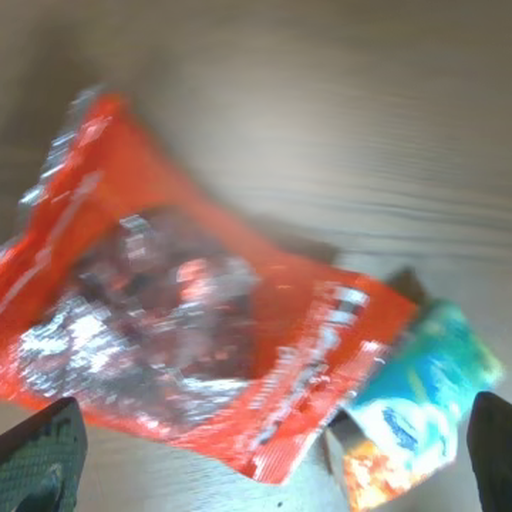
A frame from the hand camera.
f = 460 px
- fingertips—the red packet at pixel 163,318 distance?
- 75mm.
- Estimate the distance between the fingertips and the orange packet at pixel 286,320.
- 88mm.
